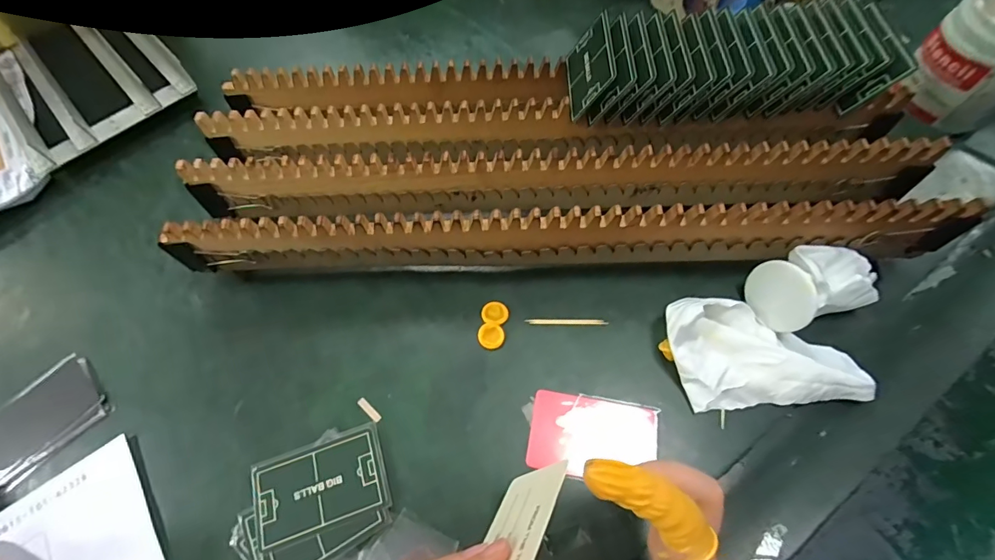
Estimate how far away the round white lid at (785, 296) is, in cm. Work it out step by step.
Endpoints: (744, 296), (818, 296)
Physical size ≈ 5.5 cm
Size in the image = 818 - 744 = 74 px
Focal length ≈ 440 px
Distance = focal length * physical size / size in the image = 440 * 5.5 / 74 = 32.7 cm
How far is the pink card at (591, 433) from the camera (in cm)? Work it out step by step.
Endpoints: (529, 430), (657, 448)
Physical size ≈ 9.1 cm
Size in the image = sqrt((657 - 529)^2 + (448 - 430)^2) = 129 px
Distance = focal length * physical size / size in the image = 440 * 9.1 / 129 = 31.0 cm
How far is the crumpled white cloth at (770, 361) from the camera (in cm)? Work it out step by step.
Endpoints: (683, 389), (871, 376)
Physical size ≈ 13.6 cm
Size in the image = sqrt((871 - 683)^2 + (389 - 376)^2) = 188 px
Distance = focal length * physical size / size in the image = 440 * 13.6 / 188 = 31.8 cm
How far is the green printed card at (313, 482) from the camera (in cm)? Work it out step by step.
Endpoints: (255, 524), (386, 475)
Physical size ≈ 9.6 cm
Size in the image = sqrt((386 - 255)^2 + (524 - 475)^2) = 140 px
Distance = focal length * physical size / size in the image = 440 * 9.6 / 140 = 30.2 cm
